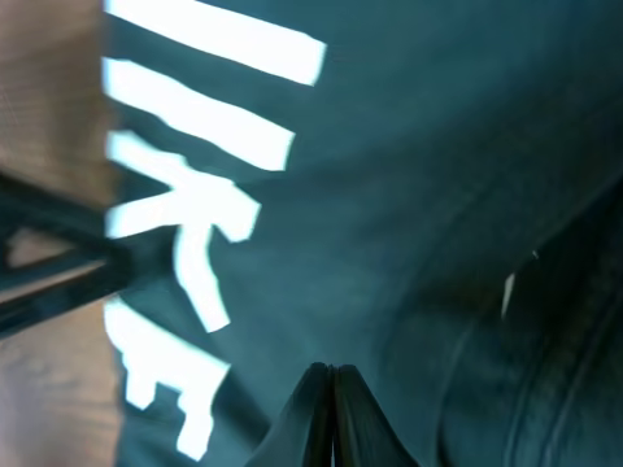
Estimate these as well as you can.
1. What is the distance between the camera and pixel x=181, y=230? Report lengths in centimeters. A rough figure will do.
21
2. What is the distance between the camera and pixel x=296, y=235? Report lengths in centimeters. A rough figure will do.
18
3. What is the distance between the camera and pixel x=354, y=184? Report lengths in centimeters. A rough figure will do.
16
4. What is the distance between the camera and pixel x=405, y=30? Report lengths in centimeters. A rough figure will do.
14
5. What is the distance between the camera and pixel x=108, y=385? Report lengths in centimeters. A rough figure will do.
29
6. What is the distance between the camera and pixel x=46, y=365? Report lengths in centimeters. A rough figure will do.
32
